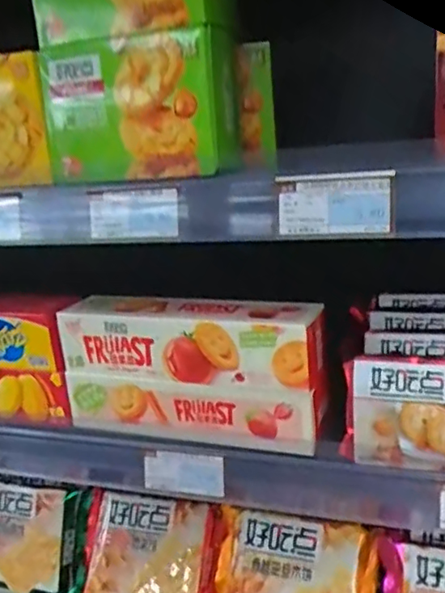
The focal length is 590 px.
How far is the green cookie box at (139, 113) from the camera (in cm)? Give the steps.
Edge pixels: (43, 103), (236, 103)
Physical size ≈ 14.8 cm
Size in pixels = 236 − 43 = 193 px
Distance = focal length × physical size / size in pixels = 590 × 14.8 / 193 = 45.2 cm
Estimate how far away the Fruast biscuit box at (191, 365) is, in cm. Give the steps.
Edge pixels: (64, 366), (327, 378)
Physical size ≈ 22.7 cm
Size in pixels = √((327 − 64)² + (378 − 366)²) = 263 px
Distance = focal length × physical size / size in pixels = 590 × 22.7 / 263 = 50.9 cm
